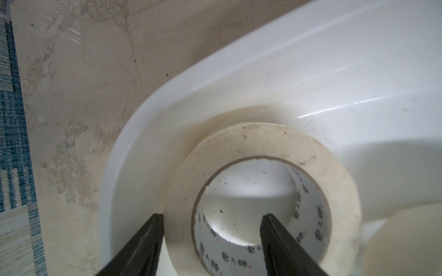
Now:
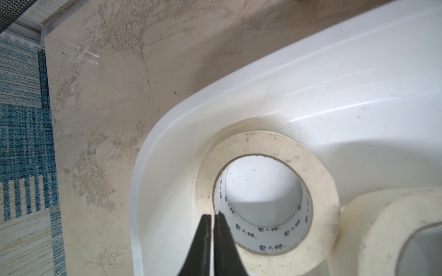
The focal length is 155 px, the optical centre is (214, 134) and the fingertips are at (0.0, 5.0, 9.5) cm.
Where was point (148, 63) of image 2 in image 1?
[134, 38]
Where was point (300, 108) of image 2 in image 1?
[323, 96]
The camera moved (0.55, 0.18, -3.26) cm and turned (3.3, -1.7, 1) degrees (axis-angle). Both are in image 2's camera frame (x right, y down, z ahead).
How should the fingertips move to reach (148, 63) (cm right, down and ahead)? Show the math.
Same point in image 1: (134, 38)
Lens distortion: small
Without the rotation = (134, 38) rotated by (-3.3, 1.7, -1) degrees = (141, 52)
Parallax in y = 52 - 63 = -11 px
Pixels from centre = 52 - 134 = -82 px
Depth = (focal length · move down - pixels from centre · move ahead) / parallax = (155 · 0.18 - (-82) · (-3.26)) / (-11) = (27.9 - 267.32) / (-11) = -239.42 / (-11) = 21.8 cm
Right of the camera ≈ -9.2 cm
Down from the camera ≈ -9.2 cm
Offset = (right, down, depth) - fingertips = (-9.2, -9.2, 21.8) - (0.0, 5.0, 9.5) = (-9.2, -14.2, 12.3) cm
Between the fingers? no
